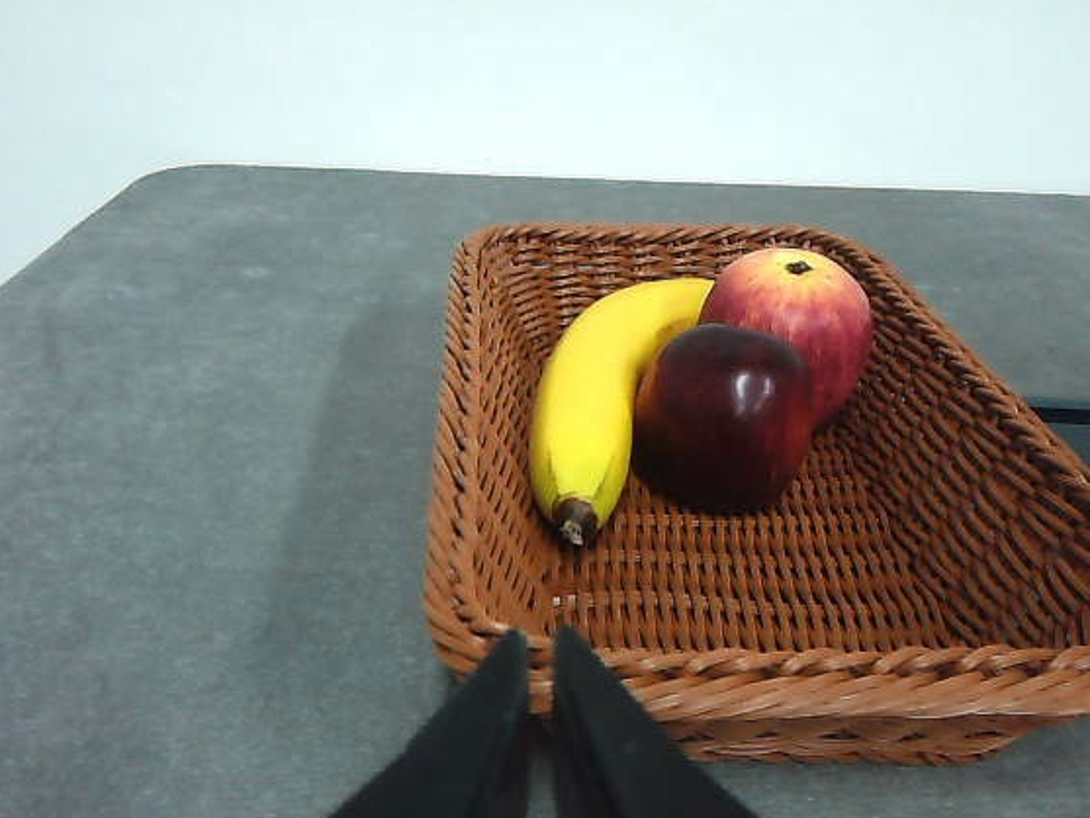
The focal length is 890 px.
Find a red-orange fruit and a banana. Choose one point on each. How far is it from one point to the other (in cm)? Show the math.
Red-orange fruit: at (801, 314), depth ≈ 34.1 cm
Banana: at (595, 390), depth ≈ 32.9 cm
Offset in the image plane ≈ 8.5 cm
Depth offset = 34.1 − 32.9 = 1.2 cm
Distance = √(offset in the image plane² + depth offset²) = √(8.5² + 1.2²) = 8.6 cm
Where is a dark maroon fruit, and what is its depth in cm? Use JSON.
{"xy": [723, 411], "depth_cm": 30.8}
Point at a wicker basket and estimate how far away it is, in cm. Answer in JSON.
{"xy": [997, 539], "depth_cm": 28.3}
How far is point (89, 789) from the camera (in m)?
0.24
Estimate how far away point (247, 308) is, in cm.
49.8
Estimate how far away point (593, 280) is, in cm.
43.8
